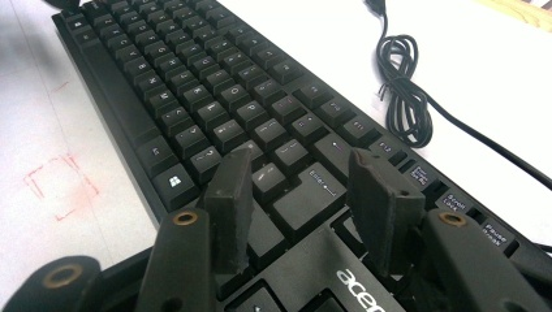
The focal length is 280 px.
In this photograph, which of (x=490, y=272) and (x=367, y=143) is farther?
(x=367, y=143)

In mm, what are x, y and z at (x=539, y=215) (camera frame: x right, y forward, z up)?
(142, 152, -32)

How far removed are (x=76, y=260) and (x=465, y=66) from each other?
277 mm

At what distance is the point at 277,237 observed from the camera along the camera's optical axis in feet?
0.41

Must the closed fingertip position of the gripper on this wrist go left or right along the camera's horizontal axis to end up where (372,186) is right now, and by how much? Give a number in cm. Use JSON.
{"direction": "right", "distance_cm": 1.9}

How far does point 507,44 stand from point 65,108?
0.36 metres

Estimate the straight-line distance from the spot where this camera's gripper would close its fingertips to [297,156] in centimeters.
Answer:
3.5

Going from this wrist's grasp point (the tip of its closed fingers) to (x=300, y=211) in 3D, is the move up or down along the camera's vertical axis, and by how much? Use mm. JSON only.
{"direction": "down", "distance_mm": 19}

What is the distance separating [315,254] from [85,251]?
113 millimetres

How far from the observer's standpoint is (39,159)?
6.83 inches

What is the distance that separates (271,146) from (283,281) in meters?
0.07

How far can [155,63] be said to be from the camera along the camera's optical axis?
7.85 inches

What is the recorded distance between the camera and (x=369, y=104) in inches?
7.98

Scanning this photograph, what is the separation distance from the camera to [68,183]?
0.16 metres

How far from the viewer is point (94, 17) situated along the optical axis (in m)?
0.24

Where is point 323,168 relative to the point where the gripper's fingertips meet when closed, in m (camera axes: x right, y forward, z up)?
(0.015, 0.031, 0.000)

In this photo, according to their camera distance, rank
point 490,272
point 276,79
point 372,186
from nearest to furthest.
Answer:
point 490,272 < point 372,186 < point 276,79

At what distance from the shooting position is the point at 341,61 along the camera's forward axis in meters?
0.23

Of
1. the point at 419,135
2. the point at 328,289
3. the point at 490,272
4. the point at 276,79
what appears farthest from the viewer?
the point at 276,79

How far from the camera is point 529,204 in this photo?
0.15 metres

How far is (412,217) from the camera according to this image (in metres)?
0.07

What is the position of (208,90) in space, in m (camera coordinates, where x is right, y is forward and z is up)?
(-0.044, 0.186, 0.043)

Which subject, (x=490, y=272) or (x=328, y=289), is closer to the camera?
(x=490, y=272)

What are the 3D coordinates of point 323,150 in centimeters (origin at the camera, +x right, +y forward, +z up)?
(2.5, 14.9, 0.3)

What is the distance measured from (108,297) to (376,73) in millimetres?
222

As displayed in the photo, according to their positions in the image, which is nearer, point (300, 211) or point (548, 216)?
point (300, 211)

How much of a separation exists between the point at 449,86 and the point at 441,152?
7.1 centimetres
